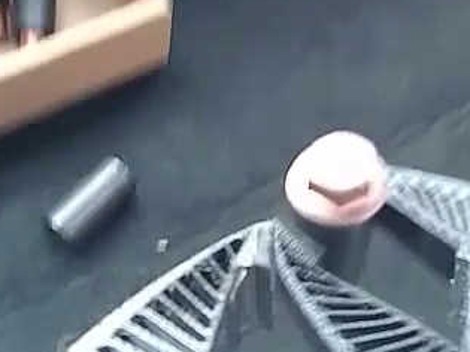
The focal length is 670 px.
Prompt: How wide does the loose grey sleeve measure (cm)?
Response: 1.8 cm

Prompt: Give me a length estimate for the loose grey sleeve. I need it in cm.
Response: 3.8 cm

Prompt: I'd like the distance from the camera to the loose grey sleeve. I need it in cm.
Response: 26.4 cm

